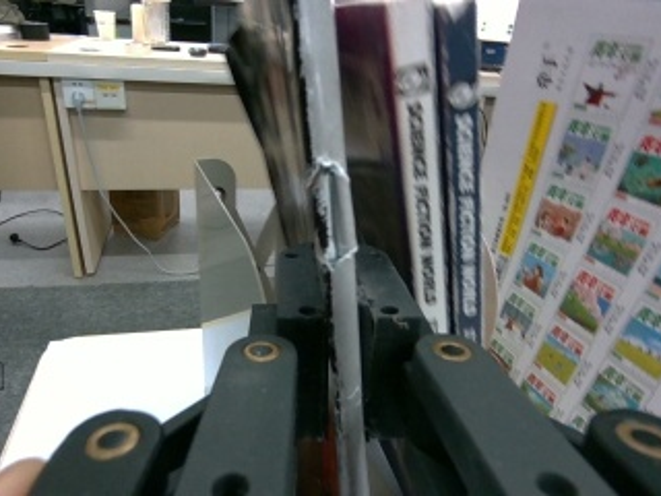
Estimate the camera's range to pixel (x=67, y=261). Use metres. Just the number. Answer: 1.584
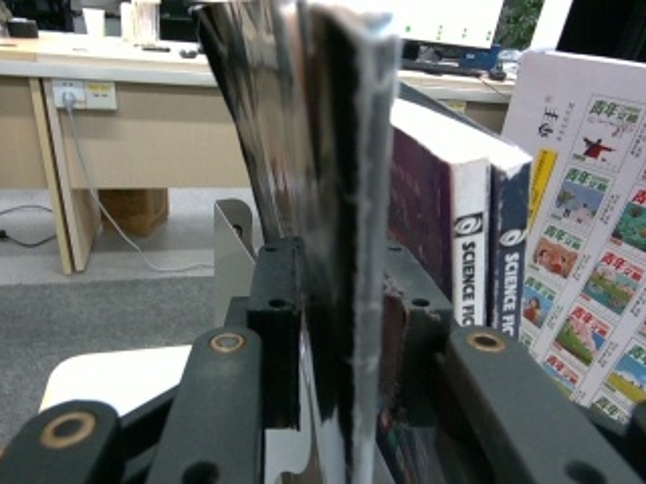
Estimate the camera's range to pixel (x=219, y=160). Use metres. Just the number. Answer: 1.457
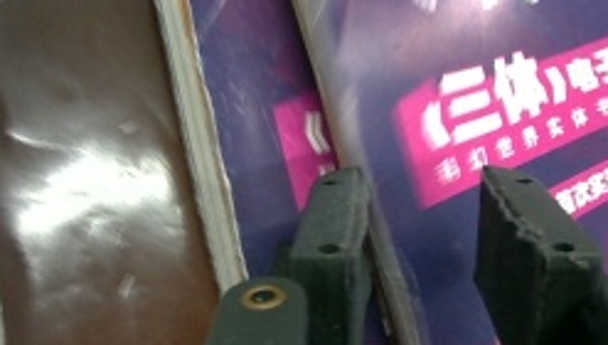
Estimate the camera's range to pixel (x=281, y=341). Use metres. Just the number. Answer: 0.061
